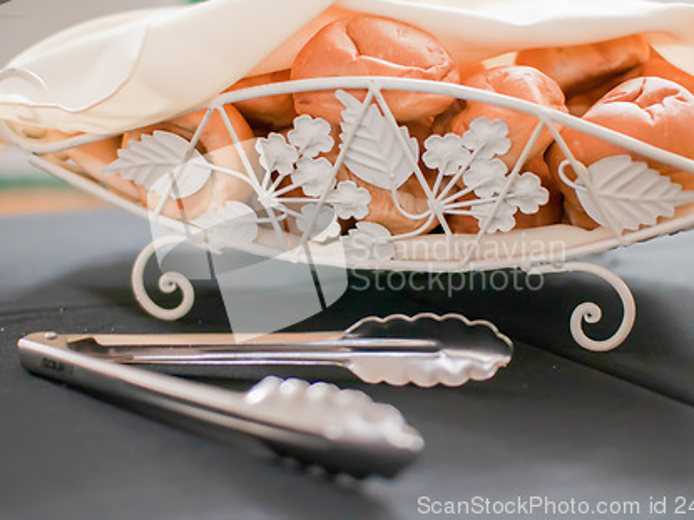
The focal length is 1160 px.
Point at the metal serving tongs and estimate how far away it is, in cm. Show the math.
Location: (326, 350)
Endpoints: (69, 346), (510, 350)
Size in the image = √((510 - 69)² + (350 - 346)²) = 441 px
Real size ≈ 19.7 cm
Depth = focal length · real size / size in the image = 1160 · 19.7 / 441 = 51.8 cm
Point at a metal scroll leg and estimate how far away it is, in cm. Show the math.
Location: (592, 308)
Endpoints: (564, 263), (621, 343)
Size in the image = √((621 - 564)² + (343 - 263)²) = 98 px
Real size ≈ 4.8 cm
Depth = focal length · real size / size in the image = 1160 · 4.8 / 98 = 56.8 cm
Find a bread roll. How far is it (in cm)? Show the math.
Location: (373, 61)
Endpoints: (293, 62), (457, 71)
Size in the image = √((457 - 293)² + (71 - 62)²) = 164 px
Real size ≈ 8.0 cm
Depth = focal length · real size / size in the image = 1160 · 8.0 / 164 = 56.6 cm
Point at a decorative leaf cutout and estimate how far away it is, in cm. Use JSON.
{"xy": [631, 193], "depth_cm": 54.5}
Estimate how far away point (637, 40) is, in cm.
62.7
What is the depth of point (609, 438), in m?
0.470
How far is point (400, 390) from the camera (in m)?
0.509
